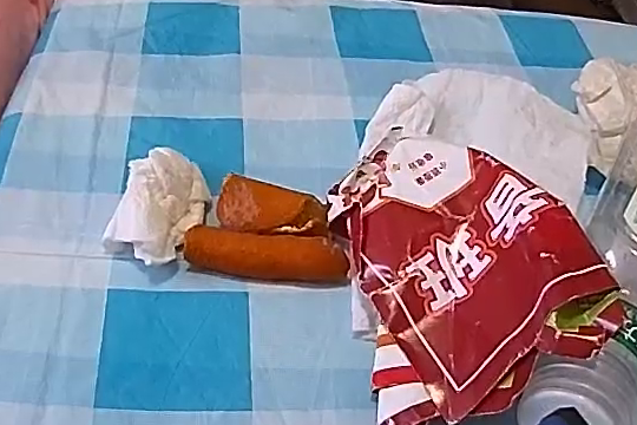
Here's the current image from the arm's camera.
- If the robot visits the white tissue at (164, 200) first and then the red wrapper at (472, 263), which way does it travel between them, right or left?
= right
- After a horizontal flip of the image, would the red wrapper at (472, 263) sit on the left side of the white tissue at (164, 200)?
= yes
